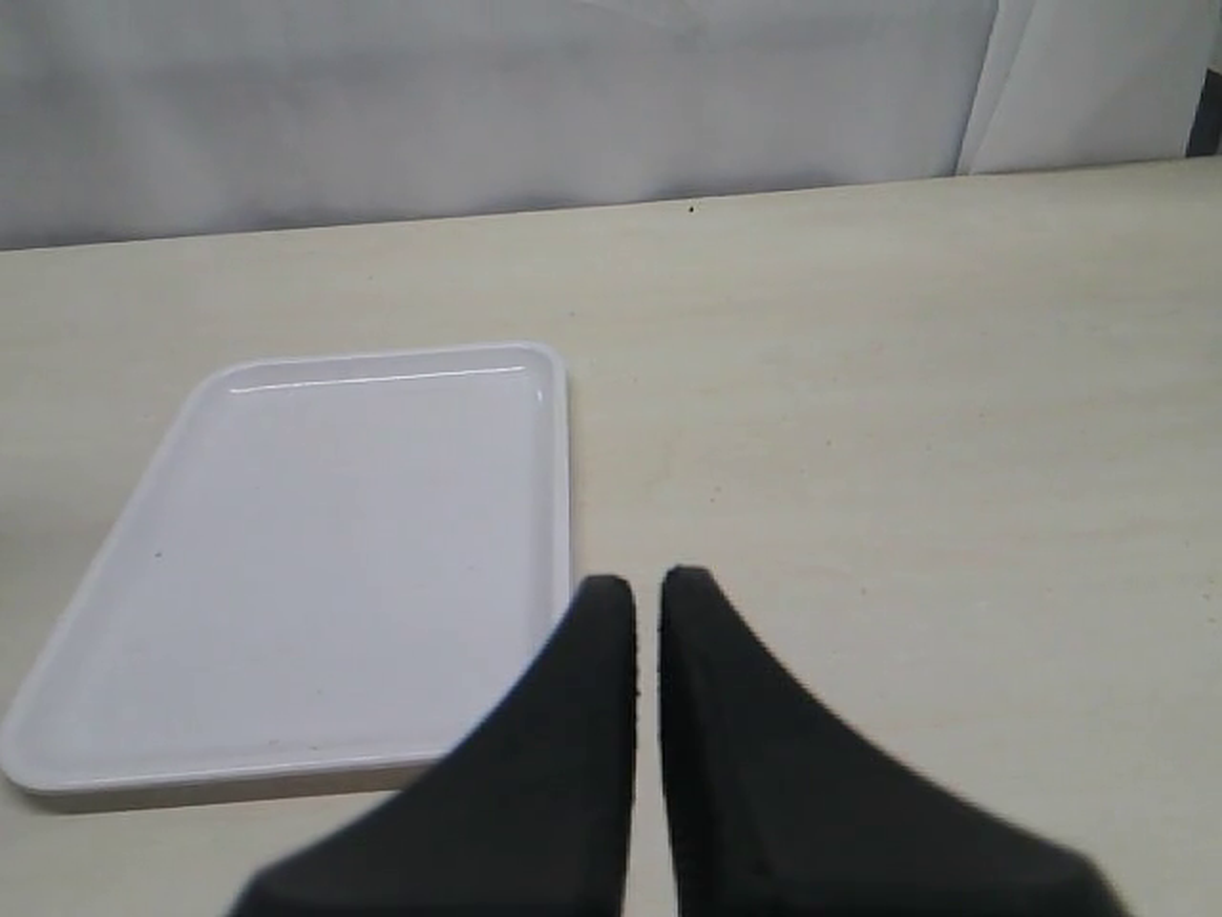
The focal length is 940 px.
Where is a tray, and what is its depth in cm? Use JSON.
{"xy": [327, 554], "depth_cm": 41.2}
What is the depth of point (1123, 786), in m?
0.304
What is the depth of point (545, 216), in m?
0.721
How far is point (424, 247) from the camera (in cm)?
68.1
